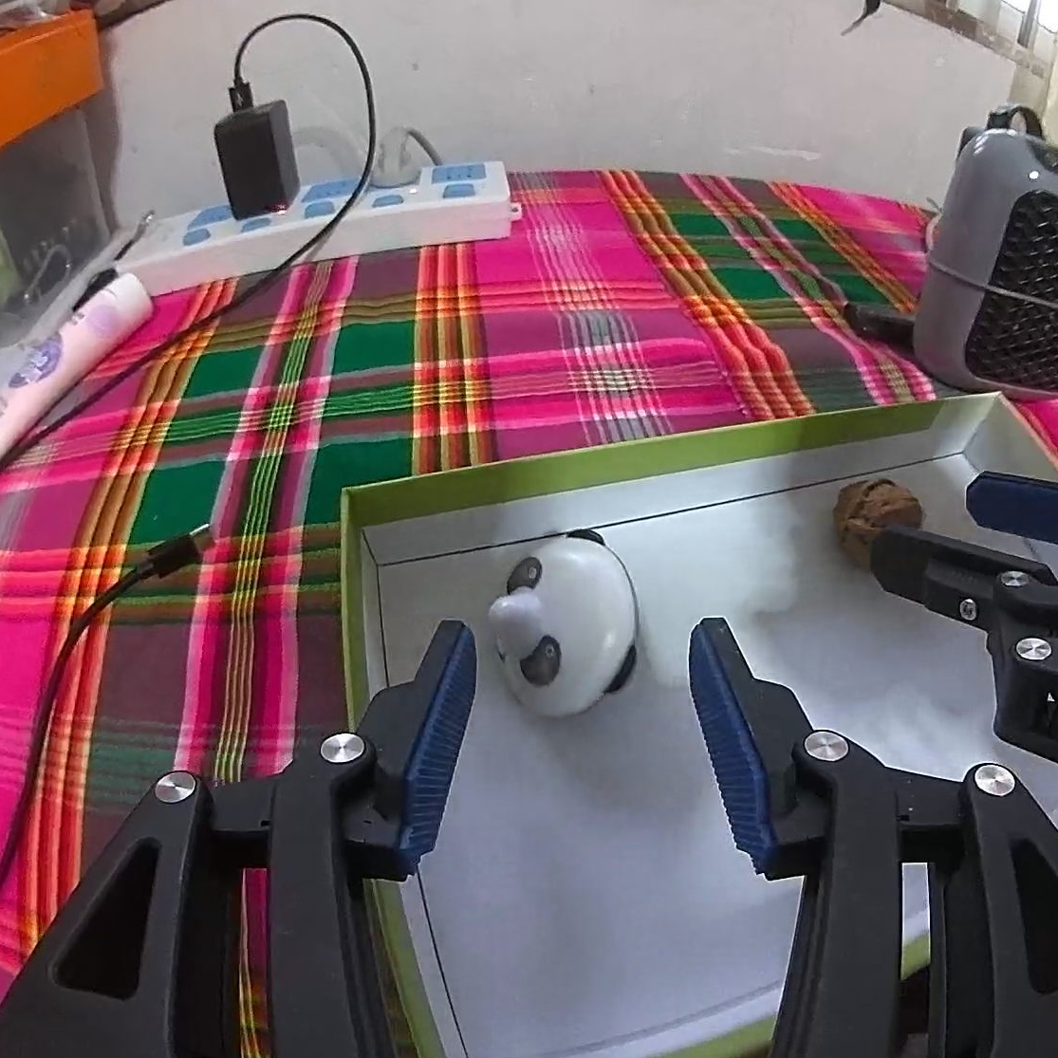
Which is at a greater distance from the camera, the white panda-faced toy near 568,634 or the white power strip near 318,213?
Answer: It's the white power strip.
For my lab report, what is the width of the white panda-faced toy near 568,634? Roughly is fine.
Answer: 37 millimeters
How far does the grey fan heater near 1024,264 lie from the point of view of this shot? Roughly is fine.
Answer: About 186 millimeters.
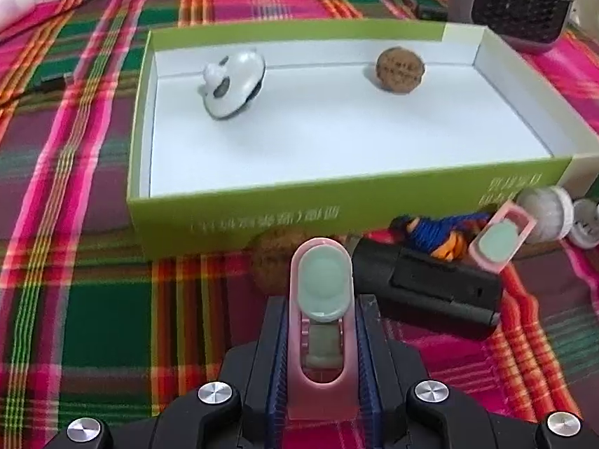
Which is at a greater distance from the camera, the walnut near 401,68 or the green box near 356,206?
Answer: It's the walnut.
For my lab report, what is the width of the white panda toy near 233,84? Roughly is fine.
Answer: 40 millimeters
How far does the white panda toy near 233,84 lie from the point of view of this shot? Roughly is fine.
Answer: About 227 millimeters.
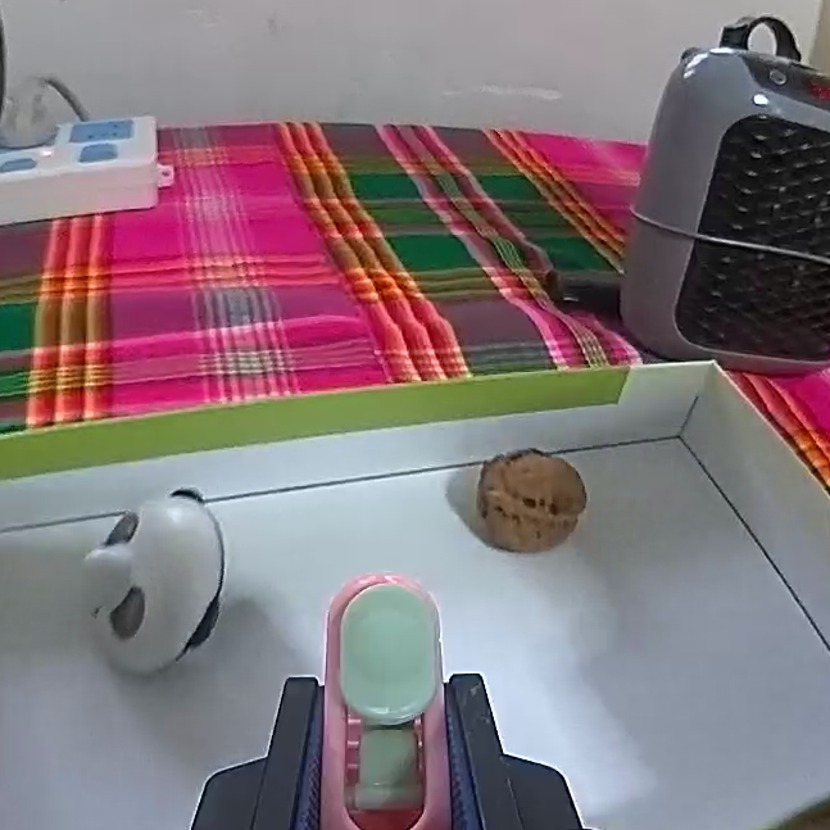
Which is at a greater distance from the camera, the green-rimmed white shallow box near 766,653 or the pink-and-green plaid cloth near 148,321?
Answer: It's the pink-and-green plaid cloth.
How far does the walnut near 529,499 lie from the point of view of this shot? Roughly is fine.
Answer: About 213 millimeters.
